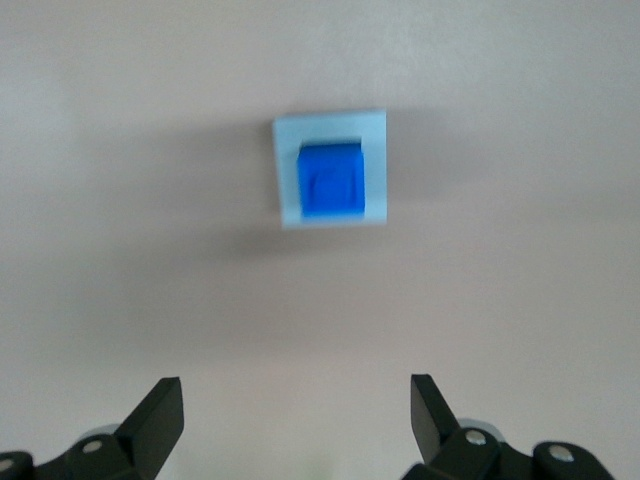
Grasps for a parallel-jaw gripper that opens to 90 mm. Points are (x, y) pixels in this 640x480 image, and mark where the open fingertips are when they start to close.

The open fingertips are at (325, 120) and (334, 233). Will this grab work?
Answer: Yes

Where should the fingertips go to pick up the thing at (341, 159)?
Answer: [[275, 170], [388, 182]]

